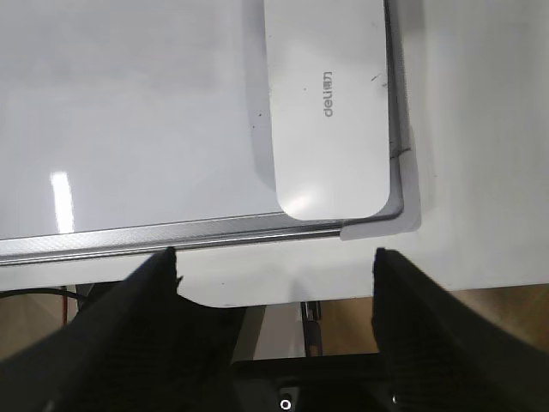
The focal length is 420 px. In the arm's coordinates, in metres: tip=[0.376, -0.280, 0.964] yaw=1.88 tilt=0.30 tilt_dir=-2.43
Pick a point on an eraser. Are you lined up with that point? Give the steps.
Eraser: at (330, 112)
Going straight down, the gripper lands at: (292, 205)
Error right in the image ~ 0.019 m
Error up in the image ~ 0.050 m
Image right, in the arm's axes = (cos(yaw), sin(yaw)) = (cos(1.88), sin(1.88)) = (-0.304, 0.953)
Image up, in the arm's axes = (-sin(yaw), cos(yaw)) = (-0.953, -0.304)
Move = error right * image right + error up * image up = 0.019 * (-0.304, 0.953) + 0.050 * (-0.953, -0.304) = (-0.053, 0.003) m
Goal = tip + move = (0.376, -0.280) + (-0.053, 0.003) = (0.323, -0.277) m
Length of the move = sqrt((-0.053)**2 + 0.003**2) = 0.053 m
Lined up (within 0.02 m)? 0.053 >= 0.02, so no
